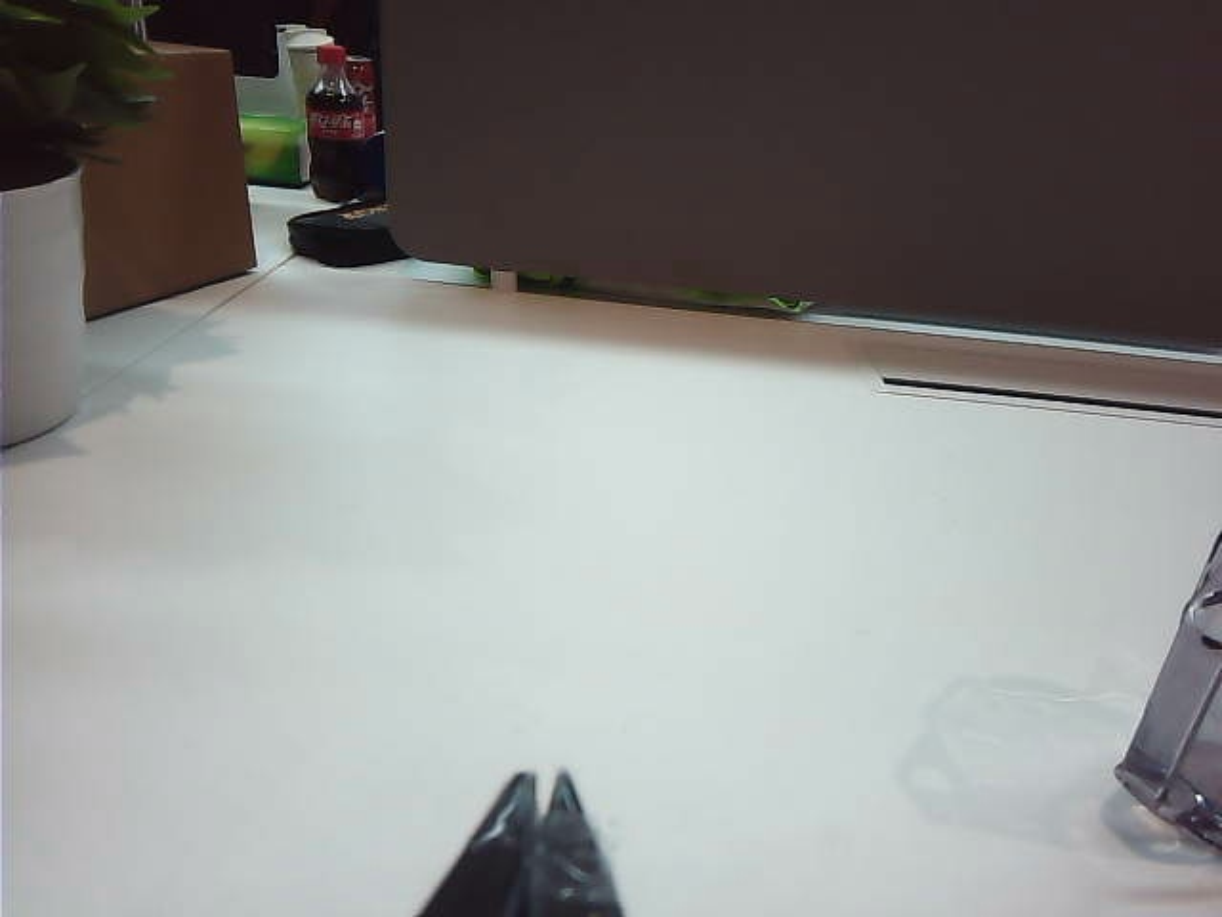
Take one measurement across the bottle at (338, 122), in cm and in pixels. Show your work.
Actual span: about 6.4 cm
Endpoints: (309, 124), (366, 121)
Span in pixels = sqrt((366 - 309)^2 + (124 - 121)^2) = 57 px
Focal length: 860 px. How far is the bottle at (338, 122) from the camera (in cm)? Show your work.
Distance = focal length * actual span / span in pixels = 860 * 6.4 / 57 = 96.6 cm
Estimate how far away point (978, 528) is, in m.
0.482
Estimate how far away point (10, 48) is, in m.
0.400
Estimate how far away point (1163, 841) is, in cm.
30.1
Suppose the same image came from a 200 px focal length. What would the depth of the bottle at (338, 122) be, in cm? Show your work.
Distance = focal length * actual span / span in pixels = 200 * 6.4 / 57 = 22.5 cm
